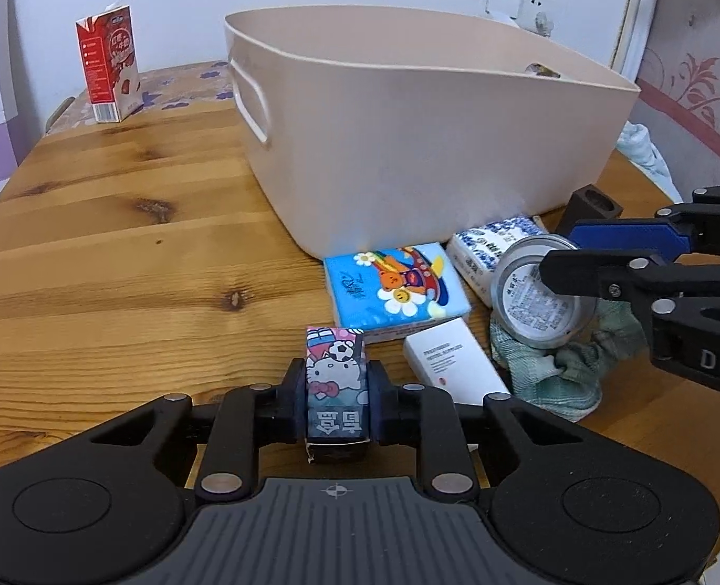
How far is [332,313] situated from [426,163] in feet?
0.296

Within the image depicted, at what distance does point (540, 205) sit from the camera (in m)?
0.255

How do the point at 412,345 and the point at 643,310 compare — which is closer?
the point at 643,310

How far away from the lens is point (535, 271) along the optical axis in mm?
169

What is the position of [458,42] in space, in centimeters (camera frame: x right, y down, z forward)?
(10.7, -25.8, 33.9)

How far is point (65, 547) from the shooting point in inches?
1.42

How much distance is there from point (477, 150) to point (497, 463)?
150 millimetres

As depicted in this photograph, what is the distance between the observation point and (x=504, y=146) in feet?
0.610

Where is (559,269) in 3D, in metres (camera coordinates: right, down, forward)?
(0.082, -0.009, 0.146)

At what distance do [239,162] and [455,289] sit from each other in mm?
209

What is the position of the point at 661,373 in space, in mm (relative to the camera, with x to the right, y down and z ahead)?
(196, 54, 194)

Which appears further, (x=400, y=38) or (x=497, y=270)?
(x=400, y=38)

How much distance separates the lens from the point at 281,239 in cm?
24.0

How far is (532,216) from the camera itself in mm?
260

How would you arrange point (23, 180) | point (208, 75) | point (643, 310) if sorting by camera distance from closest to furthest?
point (643, 310) → point (23, 180) → point (208, 75)

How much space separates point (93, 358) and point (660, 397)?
0.326 meters

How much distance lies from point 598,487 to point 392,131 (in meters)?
0.145

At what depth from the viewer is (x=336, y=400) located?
13.2 cm

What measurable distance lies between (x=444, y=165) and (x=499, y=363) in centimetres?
10.1

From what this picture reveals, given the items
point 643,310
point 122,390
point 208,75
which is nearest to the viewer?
point 643,310

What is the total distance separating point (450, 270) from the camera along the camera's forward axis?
7.95 inches

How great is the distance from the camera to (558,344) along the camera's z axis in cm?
16.8

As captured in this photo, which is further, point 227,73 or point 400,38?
point 227,73
